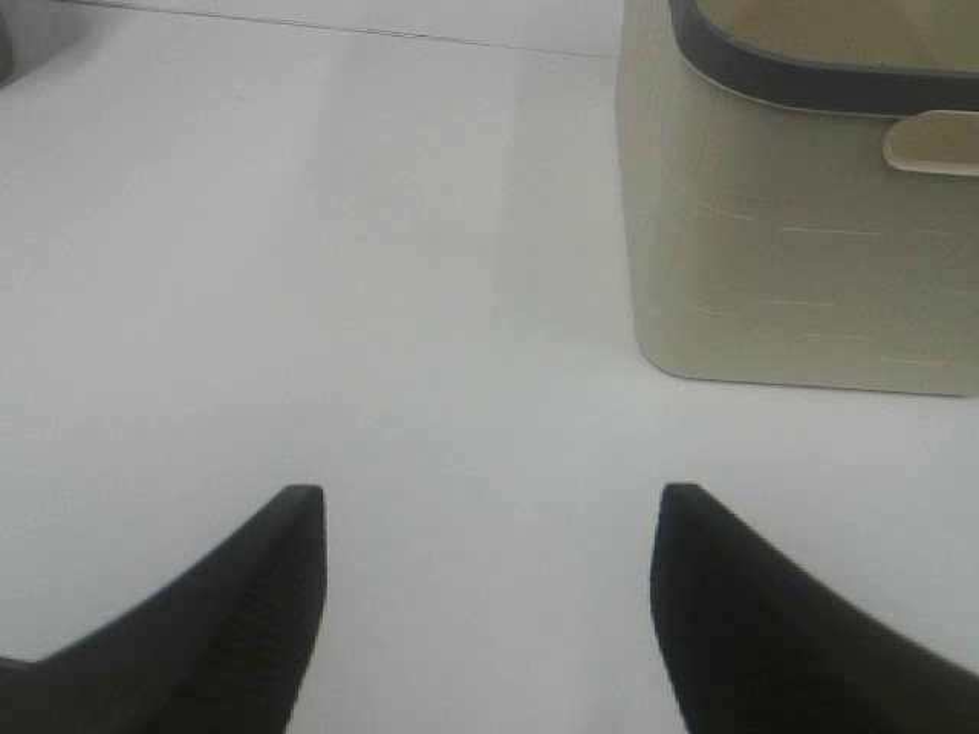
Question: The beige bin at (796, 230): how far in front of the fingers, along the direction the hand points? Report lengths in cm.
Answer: 24.0 centimeters from the fingertips.

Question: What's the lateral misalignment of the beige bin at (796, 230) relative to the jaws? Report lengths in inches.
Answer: Best guess: 5.7 inches to the right.

